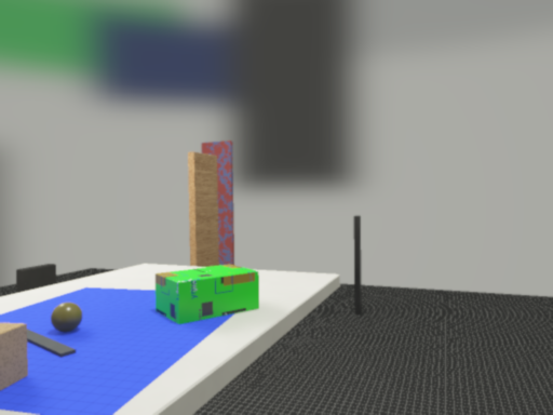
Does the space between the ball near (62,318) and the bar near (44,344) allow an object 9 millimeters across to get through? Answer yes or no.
Yes
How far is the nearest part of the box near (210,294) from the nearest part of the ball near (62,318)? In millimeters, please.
113
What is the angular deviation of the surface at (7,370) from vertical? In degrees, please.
0
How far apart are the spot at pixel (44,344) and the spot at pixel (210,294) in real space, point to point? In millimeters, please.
220
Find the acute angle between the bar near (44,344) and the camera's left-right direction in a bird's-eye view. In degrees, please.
38
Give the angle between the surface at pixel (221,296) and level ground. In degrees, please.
90
